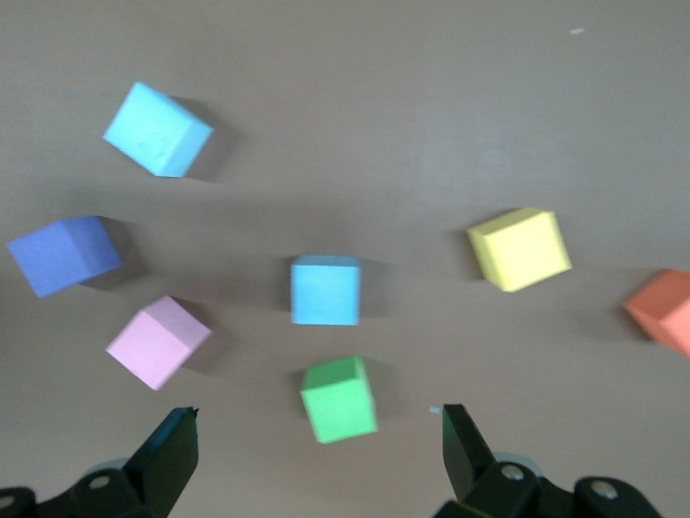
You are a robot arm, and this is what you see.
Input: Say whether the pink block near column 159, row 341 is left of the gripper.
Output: yes
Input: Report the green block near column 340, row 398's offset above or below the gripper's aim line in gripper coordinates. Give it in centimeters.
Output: down: 11.0
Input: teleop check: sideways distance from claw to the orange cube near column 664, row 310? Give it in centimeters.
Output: right: 33.4
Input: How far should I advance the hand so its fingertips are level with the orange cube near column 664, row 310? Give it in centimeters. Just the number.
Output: 25.1
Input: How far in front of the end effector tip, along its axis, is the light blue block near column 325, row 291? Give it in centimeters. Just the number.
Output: 24.1
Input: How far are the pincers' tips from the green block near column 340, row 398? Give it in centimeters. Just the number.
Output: 27.2
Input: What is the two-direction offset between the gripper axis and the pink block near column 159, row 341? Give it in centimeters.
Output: left: 17.5 and down: 4.9
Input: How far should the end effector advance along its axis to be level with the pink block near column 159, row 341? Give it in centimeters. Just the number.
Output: 24.7
